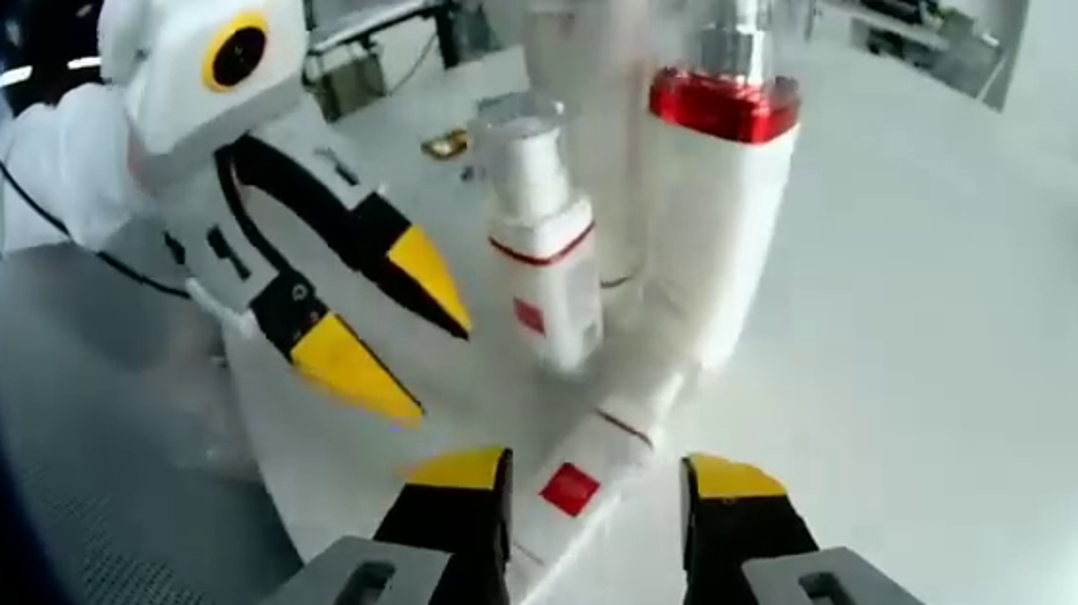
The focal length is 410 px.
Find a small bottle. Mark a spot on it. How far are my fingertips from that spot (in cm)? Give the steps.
Where the fingertips would meet: at (634, 433), depth ≈ 12.8 cm
Small bottle: at (542, 237), depth ≈ 11.6 cm
Ahead = object depth - fingertip depth = 11.6 - 12.8 = -1.2 cm
Right of the fingertips ≈ -2.8 cm
Down from the fingertips ≈ -6.3 cm
Straight-line distance = sqrt(ahead^2 + right^2 + down^2) = sqrt((-1.2)^2 + (-2.8)^2 + (-6.3)^2) = 7.0 cm
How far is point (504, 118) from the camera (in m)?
0.106
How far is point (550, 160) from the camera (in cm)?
10.8
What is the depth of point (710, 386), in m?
0.174
